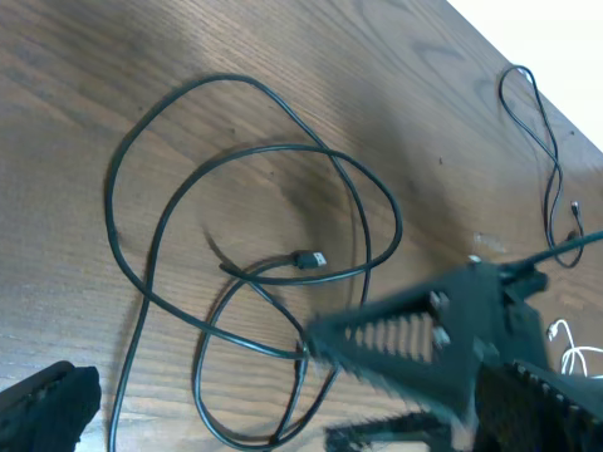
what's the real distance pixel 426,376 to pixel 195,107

25.2 centimetres

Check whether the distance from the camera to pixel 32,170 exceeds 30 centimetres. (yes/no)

no

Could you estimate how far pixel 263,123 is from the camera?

34.8 centimetres

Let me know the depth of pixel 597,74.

64.6 centimetres

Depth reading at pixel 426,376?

14.7 centimetres

